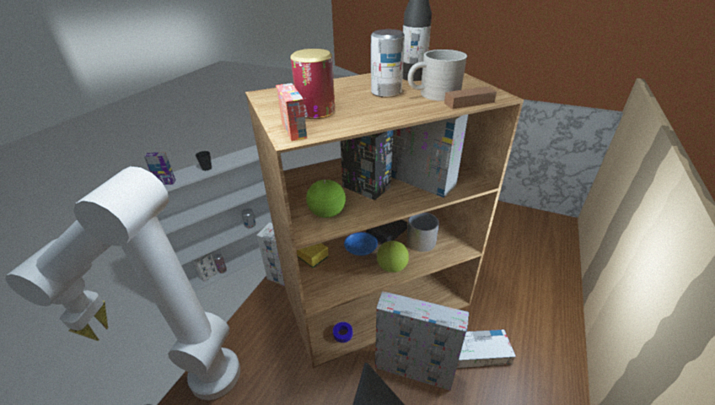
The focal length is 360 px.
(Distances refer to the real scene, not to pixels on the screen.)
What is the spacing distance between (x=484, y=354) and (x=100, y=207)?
0.921 metres

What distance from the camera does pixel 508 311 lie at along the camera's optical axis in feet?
3.660

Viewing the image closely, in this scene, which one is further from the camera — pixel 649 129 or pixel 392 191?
pixel 649 129

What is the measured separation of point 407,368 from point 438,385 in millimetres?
89

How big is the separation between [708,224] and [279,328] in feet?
3.280

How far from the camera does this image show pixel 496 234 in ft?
4.599

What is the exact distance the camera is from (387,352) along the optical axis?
0.917 metres

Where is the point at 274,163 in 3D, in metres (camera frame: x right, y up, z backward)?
(-0.148, 0.070, -0.651)

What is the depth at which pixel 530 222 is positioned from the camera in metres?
1.455

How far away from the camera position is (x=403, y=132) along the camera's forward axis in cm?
83.1

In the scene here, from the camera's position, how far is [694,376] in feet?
1.775

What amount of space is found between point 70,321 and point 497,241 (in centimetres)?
130.8

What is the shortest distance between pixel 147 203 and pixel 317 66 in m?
0.377

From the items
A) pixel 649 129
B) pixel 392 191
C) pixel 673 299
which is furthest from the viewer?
pixel 649 129

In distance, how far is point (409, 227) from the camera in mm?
998

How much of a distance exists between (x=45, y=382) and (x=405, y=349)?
1.969 meters

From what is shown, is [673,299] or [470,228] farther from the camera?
[470,228]

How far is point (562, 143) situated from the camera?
4.394 ft

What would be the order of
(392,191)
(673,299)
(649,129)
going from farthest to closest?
(649,129), (392,191), (673,299)

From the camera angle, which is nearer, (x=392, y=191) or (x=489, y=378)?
(x=392, y=191)

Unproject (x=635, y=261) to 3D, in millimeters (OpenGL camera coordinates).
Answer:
(640, -135, -840)

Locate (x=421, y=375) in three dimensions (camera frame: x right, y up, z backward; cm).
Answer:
(16.2, -44.2, -93.0)

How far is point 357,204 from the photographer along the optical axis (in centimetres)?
83.3
